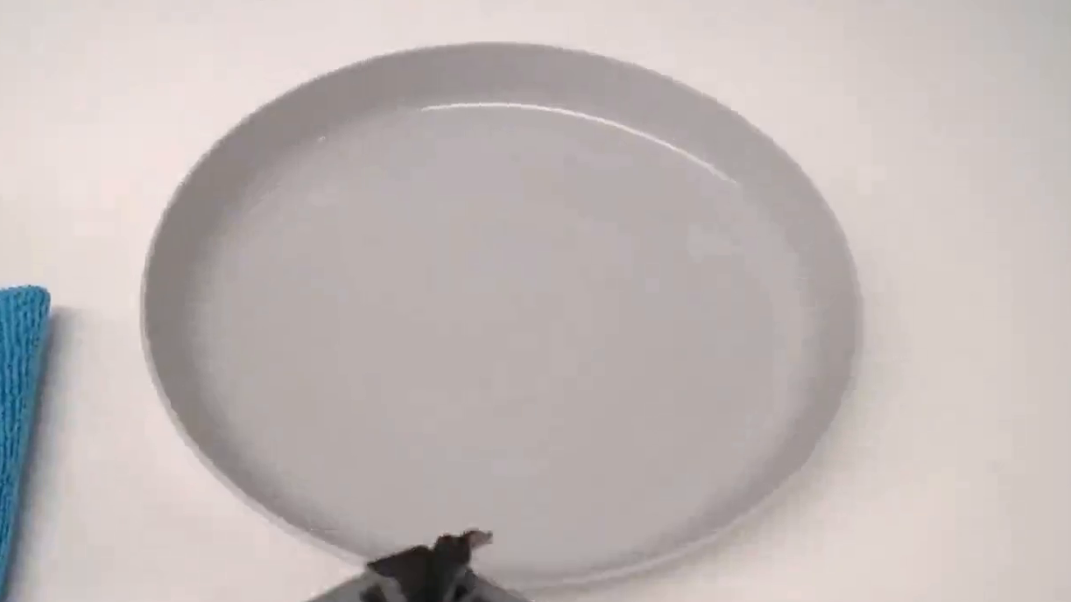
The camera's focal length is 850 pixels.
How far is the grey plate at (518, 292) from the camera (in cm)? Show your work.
Physical span ~ 19.0 cm
Edge pixels: (151, 250), (849, 369)
Span in pixels = sqrt((849 - 151)**2 + (369 - 250)**2) = 708 px
Distance from the camera = focal length * physical span / span in pixels = 850 * 19.0 / 708 = 22.8 cm
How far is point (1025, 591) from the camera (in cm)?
18.2
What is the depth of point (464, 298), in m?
0.239
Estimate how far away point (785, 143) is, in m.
0.278
